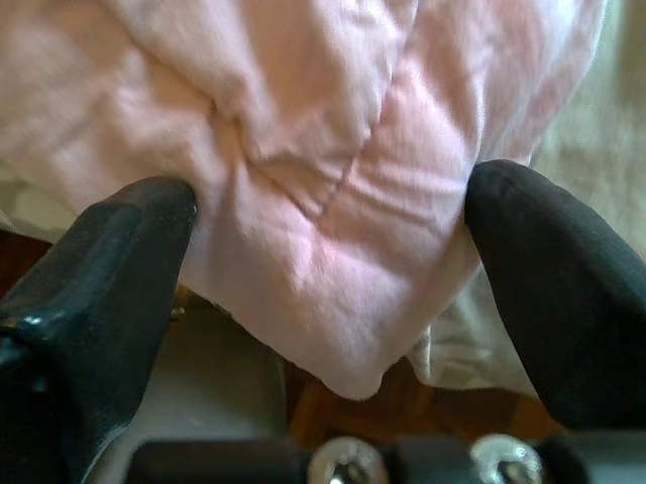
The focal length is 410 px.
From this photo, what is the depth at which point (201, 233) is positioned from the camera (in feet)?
0.33

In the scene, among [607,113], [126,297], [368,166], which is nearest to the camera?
[126,297]

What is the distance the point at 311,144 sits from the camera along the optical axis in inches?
3.36

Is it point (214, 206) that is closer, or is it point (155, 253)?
point (155, 253)

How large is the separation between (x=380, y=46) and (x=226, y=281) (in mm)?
65

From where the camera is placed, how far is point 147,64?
8.7 cm

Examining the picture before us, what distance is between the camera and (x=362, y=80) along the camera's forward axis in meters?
0.08

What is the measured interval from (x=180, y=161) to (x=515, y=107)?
0.08 meters

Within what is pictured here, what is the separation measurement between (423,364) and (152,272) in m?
0.10

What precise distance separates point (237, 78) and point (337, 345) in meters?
0.06

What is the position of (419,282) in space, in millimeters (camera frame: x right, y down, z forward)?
(24, 11, 99)

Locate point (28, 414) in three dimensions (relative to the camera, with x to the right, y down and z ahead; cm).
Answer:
(-3.7, 2.2, 5.0)

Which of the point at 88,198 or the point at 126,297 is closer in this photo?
the point at 126,297

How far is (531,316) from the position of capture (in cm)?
7.2

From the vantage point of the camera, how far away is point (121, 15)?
0.08 m

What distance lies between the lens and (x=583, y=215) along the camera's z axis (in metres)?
0.07

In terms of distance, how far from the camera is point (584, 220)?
67 mm

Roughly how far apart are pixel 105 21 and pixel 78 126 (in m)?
0.03

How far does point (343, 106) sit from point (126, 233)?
47 millimetres

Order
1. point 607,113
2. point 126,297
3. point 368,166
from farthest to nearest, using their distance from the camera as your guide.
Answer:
point 607,113 → point 368,166 → point 126,297

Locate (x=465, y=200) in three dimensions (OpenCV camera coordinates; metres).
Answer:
(0.034, -0.009, 0.095)

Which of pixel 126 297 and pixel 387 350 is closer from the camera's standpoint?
pixel 126 297

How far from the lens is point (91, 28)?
0.09m
